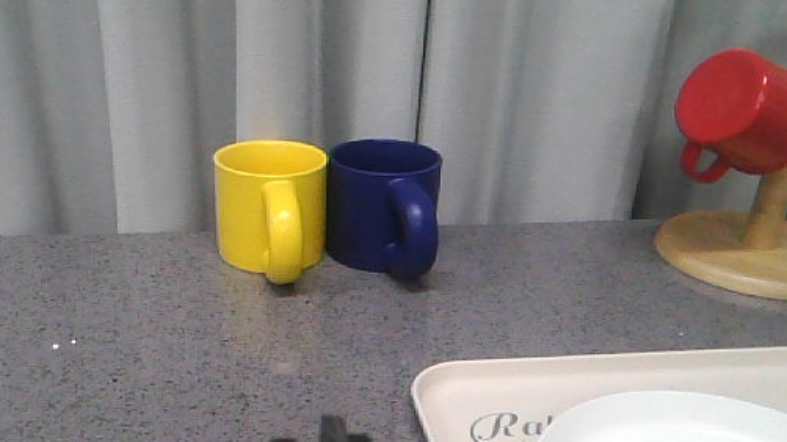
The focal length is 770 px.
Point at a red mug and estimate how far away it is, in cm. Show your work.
Position in the image: (743, 108)
Edge pixels: (745, 50), (745, 171)
Size in the image = 171 − 50 = 121 px
Real size ≈ 8.2 cm
Depth = focal length × real size / size in the image = 770 × 8.2 / 121 = 52.2 cm
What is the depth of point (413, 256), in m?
0.550
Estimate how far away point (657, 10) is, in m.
0.603
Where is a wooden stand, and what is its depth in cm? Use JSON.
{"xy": [757, 253], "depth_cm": 61.2}
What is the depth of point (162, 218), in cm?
66.6
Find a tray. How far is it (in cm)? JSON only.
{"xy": [486, 411], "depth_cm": 44.2}
